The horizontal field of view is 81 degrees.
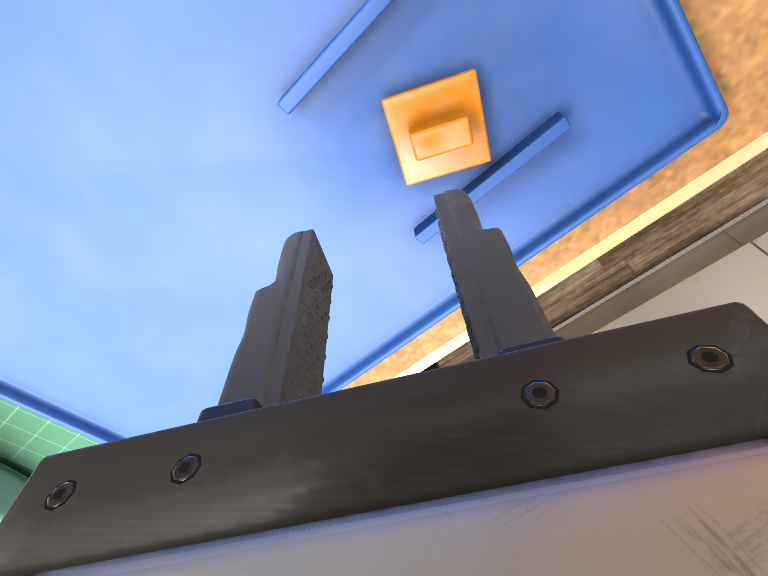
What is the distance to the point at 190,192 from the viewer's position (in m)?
0.205

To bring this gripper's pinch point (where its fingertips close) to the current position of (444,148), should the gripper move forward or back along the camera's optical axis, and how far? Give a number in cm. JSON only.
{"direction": "forward", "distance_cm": 2.8}

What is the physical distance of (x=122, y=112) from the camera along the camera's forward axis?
0.184 meters

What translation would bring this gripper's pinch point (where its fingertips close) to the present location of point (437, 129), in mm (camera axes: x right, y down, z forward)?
(22, -44, 24)

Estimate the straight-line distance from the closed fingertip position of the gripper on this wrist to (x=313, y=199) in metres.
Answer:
0.069

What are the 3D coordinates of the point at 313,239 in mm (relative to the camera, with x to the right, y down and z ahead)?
(-23, -16, 145)

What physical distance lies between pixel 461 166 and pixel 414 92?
0.121 feet

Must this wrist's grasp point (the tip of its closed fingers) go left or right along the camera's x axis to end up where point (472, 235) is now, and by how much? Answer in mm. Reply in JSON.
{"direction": "right", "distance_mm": 24}

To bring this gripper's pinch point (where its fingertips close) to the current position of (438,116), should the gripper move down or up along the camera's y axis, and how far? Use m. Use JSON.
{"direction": "up", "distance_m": 0.052}

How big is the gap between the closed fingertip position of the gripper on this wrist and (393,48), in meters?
0.078

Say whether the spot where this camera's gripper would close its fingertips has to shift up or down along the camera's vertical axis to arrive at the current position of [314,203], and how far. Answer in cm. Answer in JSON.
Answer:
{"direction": "up", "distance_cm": 2.2}

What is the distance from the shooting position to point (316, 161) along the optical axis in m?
0.198

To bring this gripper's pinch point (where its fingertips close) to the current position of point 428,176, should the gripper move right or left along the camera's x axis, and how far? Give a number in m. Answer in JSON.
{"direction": "right", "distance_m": 0.021}

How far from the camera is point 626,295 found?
1304 millimetres

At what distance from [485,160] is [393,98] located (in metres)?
0.047

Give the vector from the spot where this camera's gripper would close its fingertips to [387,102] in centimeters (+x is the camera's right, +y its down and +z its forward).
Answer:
(0.3, -5.6, 2.7)

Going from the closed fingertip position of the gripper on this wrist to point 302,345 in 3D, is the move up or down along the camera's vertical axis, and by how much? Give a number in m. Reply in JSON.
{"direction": "down", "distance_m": 0.031}

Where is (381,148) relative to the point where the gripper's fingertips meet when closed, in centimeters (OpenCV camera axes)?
(0.0, -4.3, 4.4)

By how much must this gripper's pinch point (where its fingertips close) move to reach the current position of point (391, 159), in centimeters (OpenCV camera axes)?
(0.4, -3.9, 4.7)

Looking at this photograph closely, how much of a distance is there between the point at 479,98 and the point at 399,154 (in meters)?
0.038
